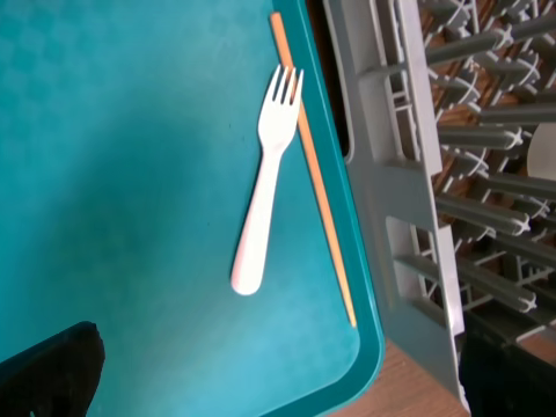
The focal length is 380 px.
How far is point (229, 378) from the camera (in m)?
0.29
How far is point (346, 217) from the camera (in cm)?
27.6
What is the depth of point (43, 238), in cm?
24.0
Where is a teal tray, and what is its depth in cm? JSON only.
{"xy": [87, 99], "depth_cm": 23.0}
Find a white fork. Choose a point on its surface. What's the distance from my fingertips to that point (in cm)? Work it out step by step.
Where the fingertips would meet: at (278, 342), depth ~ 9.5 cm
White fork: at (279, 110), depth ~ 25.3 cm
Forward = object depth - fingertip depth = 25.3 - 9.5 = 15.8 cm
Right of the fingertips ~ -0.1 cm
Down from the fingertips ~ -10.0 cm
Distance = sqrt(forward**2 + right**2 + down**2) = sqrt(15.8**2 + (-0.1)**2 + (-10.0)**2) = 18.7 cm
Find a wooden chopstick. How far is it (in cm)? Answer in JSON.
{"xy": [277, 24], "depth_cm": 24.3}
